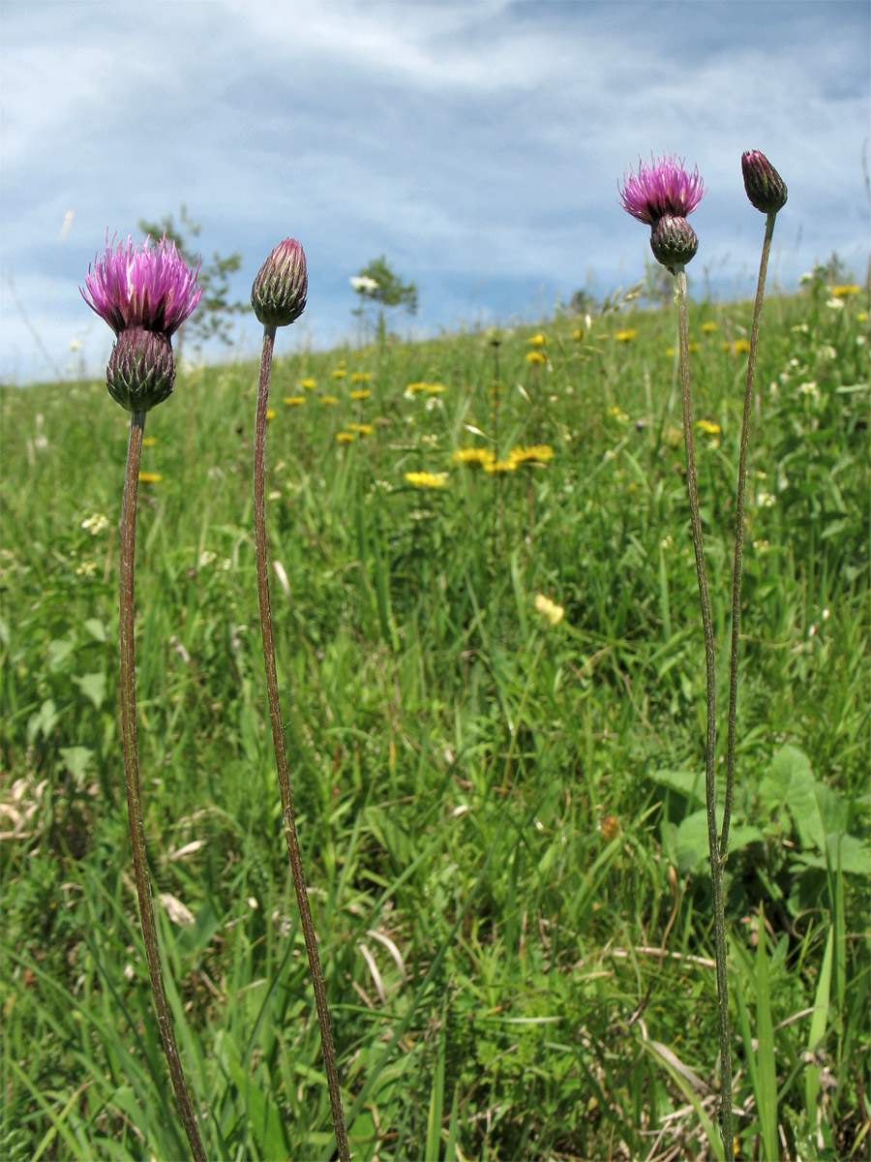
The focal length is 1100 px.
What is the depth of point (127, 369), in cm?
28.9
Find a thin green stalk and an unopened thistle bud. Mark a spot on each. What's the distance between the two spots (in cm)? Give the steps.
Thin green stalk: pixel (709, 738), depth: about 33.0 cm
Unopened thistle bud: pixel (281, 286), depth: about 29.3 cm
Gap across the image: about 17.7 cm
Depth gap = 33.0 - 29.3 = 3.7 cm
Straight-line distance = sqrt(gap across the image^2 + depth gap^2) = sqrt(17.7^2 + 3.7^2) = 18.1 cm
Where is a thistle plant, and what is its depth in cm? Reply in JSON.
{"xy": [675, 246], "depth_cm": 34.2}
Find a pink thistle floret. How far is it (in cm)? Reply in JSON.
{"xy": [141, 286], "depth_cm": 30.1}
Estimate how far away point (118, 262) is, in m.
0.301
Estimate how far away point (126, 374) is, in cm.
28.9
